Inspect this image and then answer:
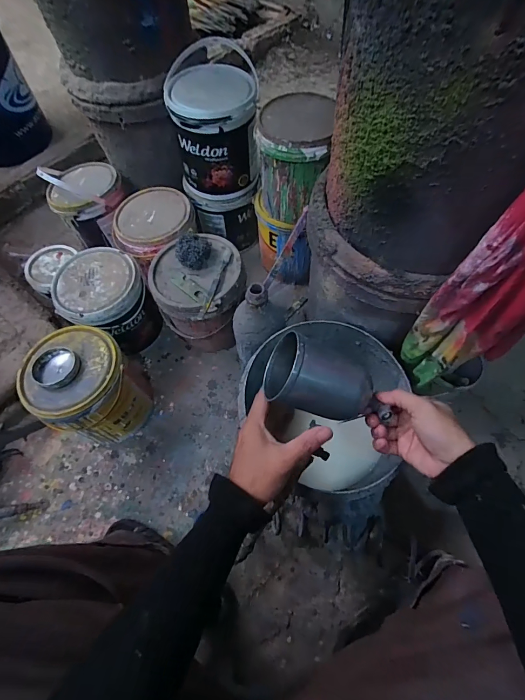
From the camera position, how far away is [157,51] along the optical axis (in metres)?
0.692

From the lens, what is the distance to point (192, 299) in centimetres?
67.7

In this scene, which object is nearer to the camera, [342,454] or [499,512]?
[499,512]

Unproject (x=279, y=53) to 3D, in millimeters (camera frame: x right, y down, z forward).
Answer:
(70, -1225, 1474)

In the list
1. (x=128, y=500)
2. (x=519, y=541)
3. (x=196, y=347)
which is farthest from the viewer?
(x=196, y=347)

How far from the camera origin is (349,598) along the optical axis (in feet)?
2.116

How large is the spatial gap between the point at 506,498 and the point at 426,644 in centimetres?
16.7

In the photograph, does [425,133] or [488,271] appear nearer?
[425,133]

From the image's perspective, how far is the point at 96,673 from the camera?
0.902 feet

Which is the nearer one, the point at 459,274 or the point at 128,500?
the point at 459,274

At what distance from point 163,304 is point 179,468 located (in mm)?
342

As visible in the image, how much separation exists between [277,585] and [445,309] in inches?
22.48

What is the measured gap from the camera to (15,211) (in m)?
1.108

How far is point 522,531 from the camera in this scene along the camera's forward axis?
0.296 meters

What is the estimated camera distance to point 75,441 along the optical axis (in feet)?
2.598

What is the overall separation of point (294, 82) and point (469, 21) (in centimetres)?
144.6

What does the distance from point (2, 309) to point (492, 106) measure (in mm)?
1003

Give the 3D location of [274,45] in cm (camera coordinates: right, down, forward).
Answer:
(4.8, -126.7, 148.3)

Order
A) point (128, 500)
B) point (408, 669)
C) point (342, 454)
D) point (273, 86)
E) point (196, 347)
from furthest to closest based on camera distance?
point (273, 86)
point (196, 347)
point (128, 500)
point (342, 454)
point (408, 669)

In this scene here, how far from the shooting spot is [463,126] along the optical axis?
11.60 inches

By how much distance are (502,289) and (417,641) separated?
357 mm

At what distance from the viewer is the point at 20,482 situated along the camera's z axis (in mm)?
752

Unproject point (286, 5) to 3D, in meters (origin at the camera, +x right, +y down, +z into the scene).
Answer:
(0.104, -1.490, 1.542)
